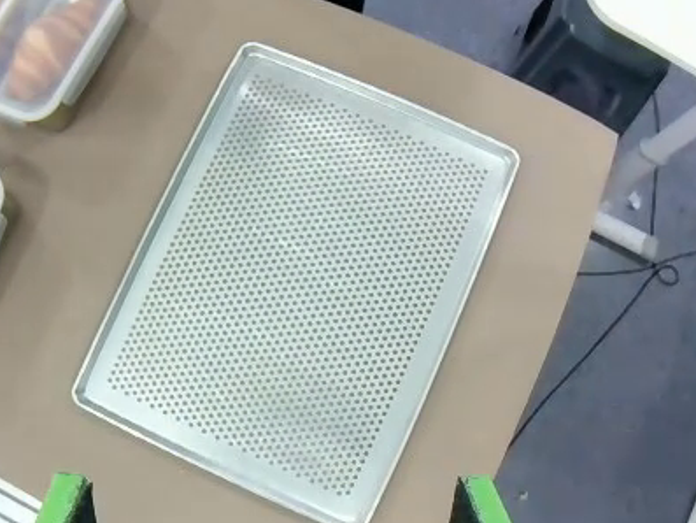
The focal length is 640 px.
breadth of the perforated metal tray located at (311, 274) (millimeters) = 308
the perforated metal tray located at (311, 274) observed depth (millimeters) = 603
